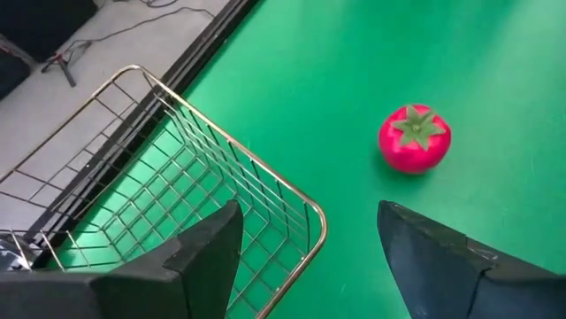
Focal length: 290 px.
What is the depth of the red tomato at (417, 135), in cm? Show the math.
Real size ≈ 6.7 cm
Opposite edges: (389, 164), (438, 115)
Size in the image = √((438 - 389)² + (164 - 115)²) = 69 px
Distance = focal length · real size / size in the image = 290 · 6.7 / 69 = 28.2 cm
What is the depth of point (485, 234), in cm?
27.9
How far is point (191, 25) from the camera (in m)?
2.044
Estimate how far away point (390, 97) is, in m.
0.368
